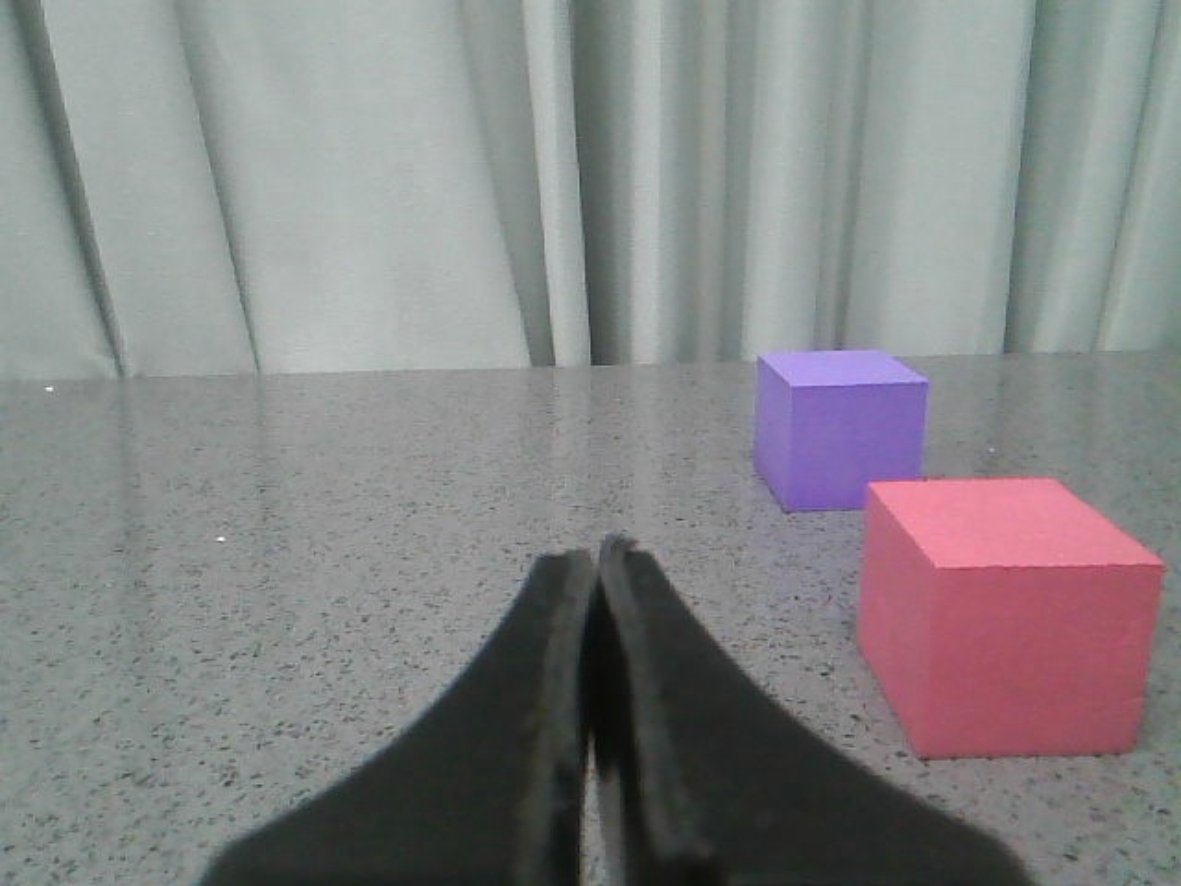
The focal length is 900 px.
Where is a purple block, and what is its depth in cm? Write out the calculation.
Pixel: (838, 414)
Opposite edges: (755, 431), (923, 431)
Size in the image = 923 − 755 = 168 px
Real size ≈ 8.0 cm
Depth = focal length × real size ÷ size in the image = 900 × 8.0 ÷ 168 = 42.9 cm
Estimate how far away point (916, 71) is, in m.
0.627
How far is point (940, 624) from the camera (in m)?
0.240
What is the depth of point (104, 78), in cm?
58.2
